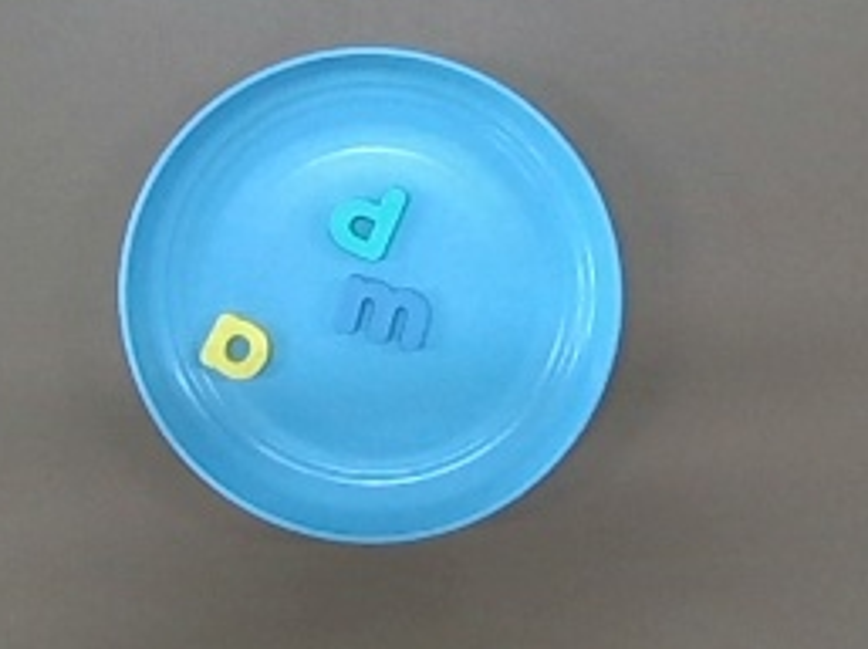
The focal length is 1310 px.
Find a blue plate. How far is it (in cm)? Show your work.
Pixel: (369, 268)
Edges: (123, 297), (619, 297)
Span in pixels = 619 - 123 = 496 px
True span ≈ 19.6 cm
Depth = focal length × true span / span in pixels = 1310 × 19.6 / 496 = 51.8 cm
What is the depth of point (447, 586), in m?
0.555
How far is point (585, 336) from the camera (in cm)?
52.8
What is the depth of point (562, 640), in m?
0.559
